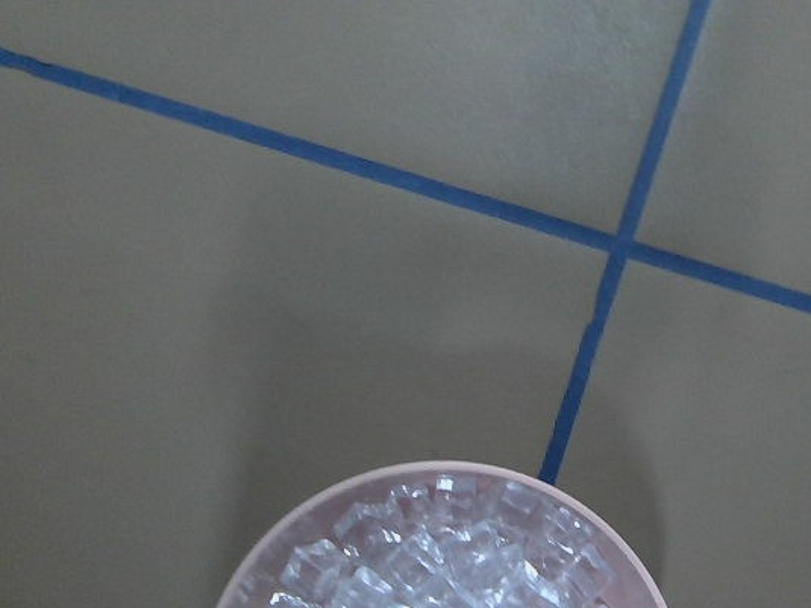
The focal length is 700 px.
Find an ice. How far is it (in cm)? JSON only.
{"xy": [319, 564], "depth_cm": 33.3}
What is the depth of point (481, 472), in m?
0.287
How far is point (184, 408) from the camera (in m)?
0.385
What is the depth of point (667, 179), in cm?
38.3
